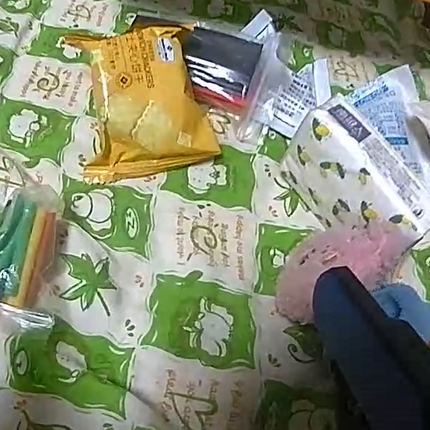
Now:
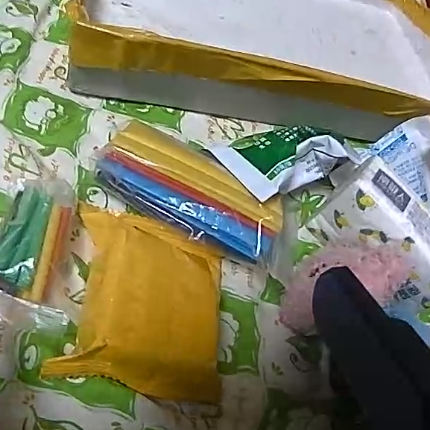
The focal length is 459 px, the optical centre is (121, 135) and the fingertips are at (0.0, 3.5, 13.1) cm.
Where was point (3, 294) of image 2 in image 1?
out of view
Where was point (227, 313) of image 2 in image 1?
[220, 307]
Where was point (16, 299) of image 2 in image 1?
[2, 305]
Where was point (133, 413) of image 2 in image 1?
[124, 412]
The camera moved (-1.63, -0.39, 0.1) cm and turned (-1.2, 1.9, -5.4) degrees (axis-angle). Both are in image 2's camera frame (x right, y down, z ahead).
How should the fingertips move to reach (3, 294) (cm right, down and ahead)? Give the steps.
Match in image 1: out of view, so can't triangulate
Depth ≈ 15.7 cm
Right of the camera ≈ -4.3 cm
Down from the camera ≈ 5.8 cm
From the fingertips = (right, down, depth) − fingertips = (-4.3, 5.8, 15.7) − (0.0, 3.5, 13.1) = (-4.3, 2.3, 2.6) cm
Is that point where the fingertips would close? no
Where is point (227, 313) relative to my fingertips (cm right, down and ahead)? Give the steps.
Match in image 1: (220, 307)
Lens distortion: too large to triangulate
Depth ≈ 18.0 cm
Right of the camera ≈ 4.5 cm
Down from the camera ≈ 7.5 cm
From the fingertips = (right, down, depth) − fingertips = (4.5, 7.5, 18.0) − (0.0, 3.5, 13.1) = (4.5, 4.0, 4.9) cm
Is that point where the fingertips would close? no
